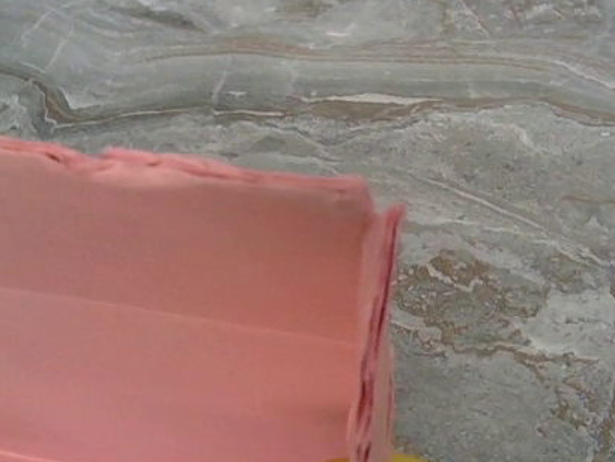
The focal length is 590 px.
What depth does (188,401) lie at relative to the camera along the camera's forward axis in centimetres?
12.1

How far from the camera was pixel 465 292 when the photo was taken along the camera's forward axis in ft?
0.784

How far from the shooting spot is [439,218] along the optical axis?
0.262 m

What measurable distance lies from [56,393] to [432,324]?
14.5 centimetres

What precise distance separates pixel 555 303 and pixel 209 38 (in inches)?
9.69

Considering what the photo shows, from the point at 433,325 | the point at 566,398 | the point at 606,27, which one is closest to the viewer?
the point at 566,398

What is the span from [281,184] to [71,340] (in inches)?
2.64

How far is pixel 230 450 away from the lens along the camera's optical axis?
5.39 inches

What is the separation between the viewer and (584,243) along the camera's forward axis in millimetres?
246

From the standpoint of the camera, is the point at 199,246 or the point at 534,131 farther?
the point at 534,131

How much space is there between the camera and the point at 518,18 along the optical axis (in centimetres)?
33.6

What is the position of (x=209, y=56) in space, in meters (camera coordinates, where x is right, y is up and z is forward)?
(-0.055, 0.099, 0.346)

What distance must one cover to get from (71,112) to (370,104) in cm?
16.1

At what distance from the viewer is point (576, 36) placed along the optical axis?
32.2cm

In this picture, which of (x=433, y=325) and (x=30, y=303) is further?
(x=433, y=325)

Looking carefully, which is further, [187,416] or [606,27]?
[606,27]

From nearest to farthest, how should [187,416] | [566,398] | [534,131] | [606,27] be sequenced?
1. [187,416]
2. [566,398]
3. [534,131]
4. [606,27]

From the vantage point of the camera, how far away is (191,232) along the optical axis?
80mm

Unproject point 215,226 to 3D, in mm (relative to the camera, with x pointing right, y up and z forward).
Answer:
(-12, 0, 78)

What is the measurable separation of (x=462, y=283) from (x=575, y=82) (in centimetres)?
14.0

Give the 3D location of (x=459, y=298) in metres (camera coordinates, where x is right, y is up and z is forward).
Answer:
(0.063, -0.028, 0.238)

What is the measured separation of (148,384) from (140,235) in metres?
0.048

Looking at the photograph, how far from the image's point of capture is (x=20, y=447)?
17.4 centimetres
